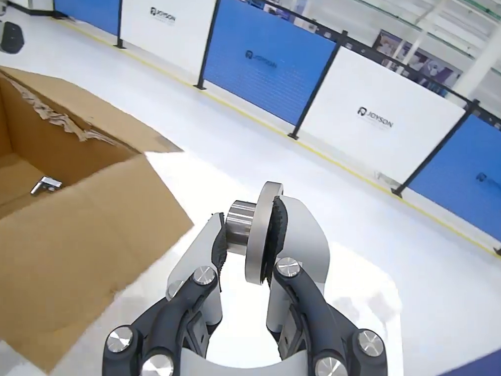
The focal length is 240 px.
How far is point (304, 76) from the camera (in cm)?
250.4
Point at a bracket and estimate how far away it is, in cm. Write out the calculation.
Pixel: (44, 185)
Edges: (34, 186), (60, 182)
Apparent size = √((60 - 34)² + (186 - 182)²) = 26 px
True size ≈ 4.3 cm
Distance from the camera = focal length · true size / apparent size = 240 · 4.3 / 26 = 39.7 cm
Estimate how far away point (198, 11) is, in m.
2.571
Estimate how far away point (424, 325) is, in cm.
137.8
